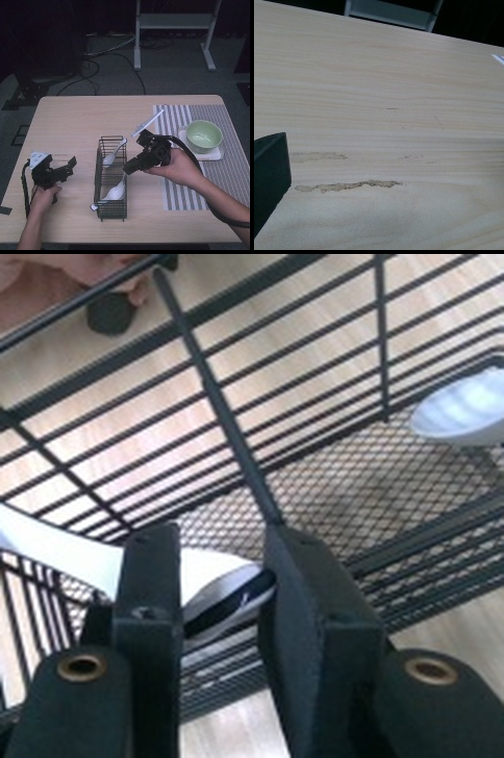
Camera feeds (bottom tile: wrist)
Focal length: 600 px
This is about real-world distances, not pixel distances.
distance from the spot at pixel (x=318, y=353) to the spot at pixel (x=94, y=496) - 14.5 centimeters
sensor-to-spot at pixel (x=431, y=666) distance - 7.4 centimeters
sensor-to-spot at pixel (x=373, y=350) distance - 29.3 centimeters
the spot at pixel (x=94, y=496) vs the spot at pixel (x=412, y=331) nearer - The spot at pixel (x=94, y=496)
